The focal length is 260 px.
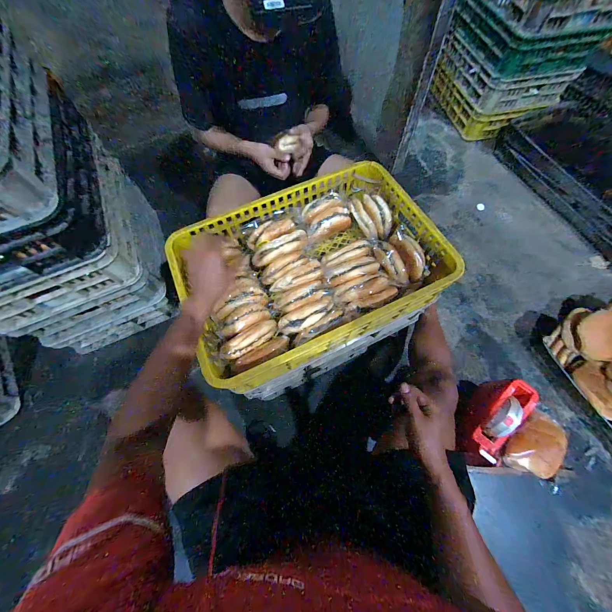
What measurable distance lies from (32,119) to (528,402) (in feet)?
4.00

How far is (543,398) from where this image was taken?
33.92 inches

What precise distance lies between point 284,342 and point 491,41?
5.318ft

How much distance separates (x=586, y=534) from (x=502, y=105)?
5.457ft

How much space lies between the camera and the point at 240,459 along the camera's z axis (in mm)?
581

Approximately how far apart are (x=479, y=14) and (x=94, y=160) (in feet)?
5.52

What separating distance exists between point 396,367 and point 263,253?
21.93 inches

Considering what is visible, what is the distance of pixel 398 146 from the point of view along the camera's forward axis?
1.10m

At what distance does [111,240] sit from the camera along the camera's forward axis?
674mm

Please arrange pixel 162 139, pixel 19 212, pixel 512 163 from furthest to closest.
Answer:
pixel 512 163 > pixel 162 139 > pixel 19 212

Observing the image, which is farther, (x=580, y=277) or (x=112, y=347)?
(x=580, y=277)

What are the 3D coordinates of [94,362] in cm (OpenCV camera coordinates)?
(-80.5, 21.4, 98.7)

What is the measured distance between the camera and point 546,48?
1048 millimetres

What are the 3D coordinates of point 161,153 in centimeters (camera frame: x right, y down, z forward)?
(-56.7, -59.8, 101.7)

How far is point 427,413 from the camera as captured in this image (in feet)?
1.33

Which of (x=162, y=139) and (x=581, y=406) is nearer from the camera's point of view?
(x=581, y=406)

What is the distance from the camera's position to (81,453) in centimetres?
99.0

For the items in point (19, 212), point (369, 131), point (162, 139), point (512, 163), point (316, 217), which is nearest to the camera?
point (19, 212)

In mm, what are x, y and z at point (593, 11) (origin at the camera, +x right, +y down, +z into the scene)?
(1057, -1083, 953)

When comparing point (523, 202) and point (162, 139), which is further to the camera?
point (523, 202)

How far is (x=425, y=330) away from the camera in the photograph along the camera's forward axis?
0.81 metres

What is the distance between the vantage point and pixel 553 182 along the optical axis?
1233 mm

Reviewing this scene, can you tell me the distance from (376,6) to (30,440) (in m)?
1.87
